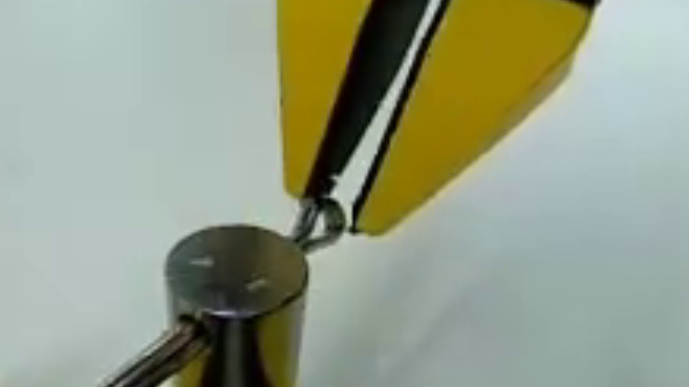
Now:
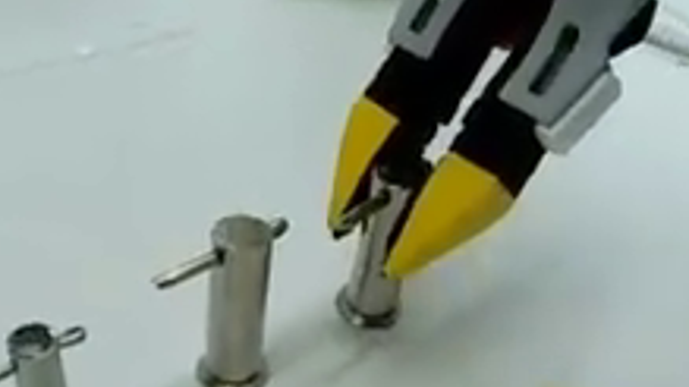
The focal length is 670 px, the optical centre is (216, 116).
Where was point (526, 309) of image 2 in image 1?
[456, 279]
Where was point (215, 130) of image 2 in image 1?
[9, 72]
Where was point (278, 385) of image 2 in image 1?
out of view
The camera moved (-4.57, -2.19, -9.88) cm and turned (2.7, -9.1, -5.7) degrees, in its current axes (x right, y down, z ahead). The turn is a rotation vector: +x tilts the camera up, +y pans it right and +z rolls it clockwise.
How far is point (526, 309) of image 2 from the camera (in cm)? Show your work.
In image 1: (456, 279)
Lens distortion: too large to triangulate
Depth by eye ≈ 26.4 cm
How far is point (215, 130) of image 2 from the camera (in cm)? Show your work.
In image 1: (9, 72)
Lens distortion: too large to triangulate
Depth by eye ≈ 41.5 cm
